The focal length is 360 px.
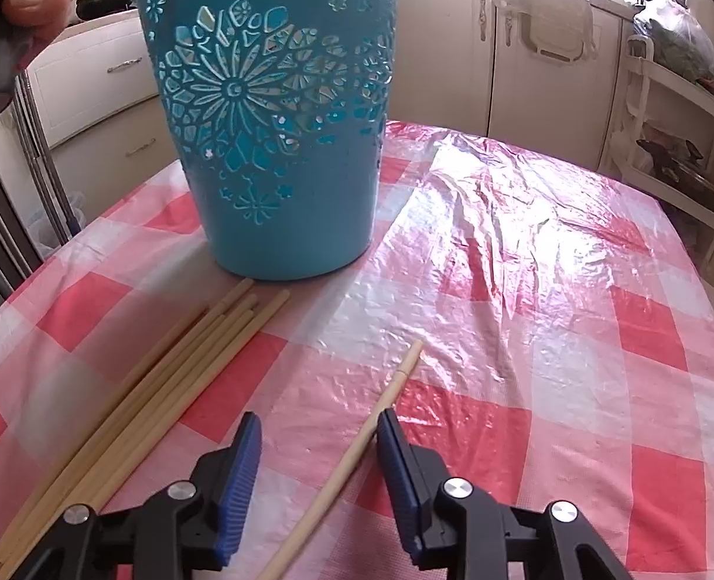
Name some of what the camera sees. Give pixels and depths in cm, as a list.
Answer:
- single chopstick [321, 499]: 10.3 cm
- teal cut-out bucket [271, 118]: 12.4 cm
- red-and-white checked tablecloth [543, 306]: 17.4 cm

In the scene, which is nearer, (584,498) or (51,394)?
(584,498)

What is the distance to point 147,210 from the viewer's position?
257mm

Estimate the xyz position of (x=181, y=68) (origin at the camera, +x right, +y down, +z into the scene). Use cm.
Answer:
(-6.4, -8.9, 10.9)

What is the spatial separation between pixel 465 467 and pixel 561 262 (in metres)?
0.153

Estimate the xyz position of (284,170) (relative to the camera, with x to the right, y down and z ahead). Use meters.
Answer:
(-0.029, -0.050, 0.142)

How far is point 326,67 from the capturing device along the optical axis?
0.117m

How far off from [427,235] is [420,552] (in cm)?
18.3

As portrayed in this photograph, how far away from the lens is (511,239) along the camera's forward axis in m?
0.218

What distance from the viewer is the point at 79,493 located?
0.091 meters

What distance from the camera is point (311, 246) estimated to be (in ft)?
0.569

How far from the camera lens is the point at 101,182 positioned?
95.3cm

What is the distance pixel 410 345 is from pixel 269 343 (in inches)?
2.44

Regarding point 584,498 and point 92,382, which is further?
point 92,382

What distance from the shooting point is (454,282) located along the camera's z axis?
0.612 ft

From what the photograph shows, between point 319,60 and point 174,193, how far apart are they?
0.216 m

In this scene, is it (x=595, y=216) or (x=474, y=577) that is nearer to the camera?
(x=474, y=577)

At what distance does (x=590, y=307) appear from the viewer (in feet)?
0.568
